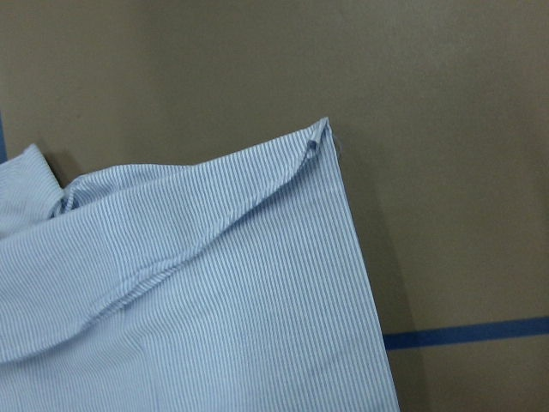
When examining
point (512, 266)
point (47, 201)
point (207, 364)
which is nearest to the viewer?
point (512, 266)

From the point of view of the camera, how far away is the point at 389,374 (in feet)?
0.669

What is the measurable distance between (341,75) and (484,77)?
0.234 ft

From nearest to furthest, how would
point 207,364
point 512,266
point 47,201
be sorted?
1. point 512,266
2. point 207,364
3. point 47,201

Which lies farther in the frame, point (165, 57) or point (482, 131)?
point (165, 57)

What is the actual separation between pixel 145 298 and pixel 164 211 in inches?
1.99

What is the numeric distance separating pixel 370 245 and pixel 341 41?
11.1cm

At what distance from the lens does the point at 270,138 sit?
0.723 feet

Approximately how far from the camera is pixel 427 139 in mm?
206

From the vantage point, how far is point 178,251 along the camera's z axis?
221 millimetres

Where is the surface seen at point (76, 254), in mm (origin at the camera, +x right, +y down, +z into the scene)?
(-116, 29, 231)

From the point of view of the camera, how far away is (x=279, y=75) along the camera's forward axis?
0.220 metres

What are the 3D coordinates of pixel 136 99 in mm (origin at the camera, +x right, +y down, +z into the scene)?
(-83, -63, 237)

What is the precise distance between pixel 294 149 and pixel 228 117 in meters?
0.045

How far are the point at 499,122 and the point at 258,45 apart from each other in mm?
134

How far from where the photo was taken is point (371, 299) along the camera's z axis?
0.204 metres

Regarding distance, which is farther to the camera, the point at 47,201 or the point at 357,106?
the point at 47,201

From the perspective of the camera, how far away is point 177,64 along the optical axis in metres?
0.232

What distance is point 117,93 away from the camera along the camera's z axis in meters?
0.240

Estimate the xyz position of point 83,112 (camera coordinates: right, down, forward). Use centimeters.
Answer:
(-11.8, -5.7, 24.4)

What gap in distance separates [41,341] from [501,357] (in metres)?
0.257

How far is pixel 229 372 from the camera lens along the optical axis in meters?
0.219
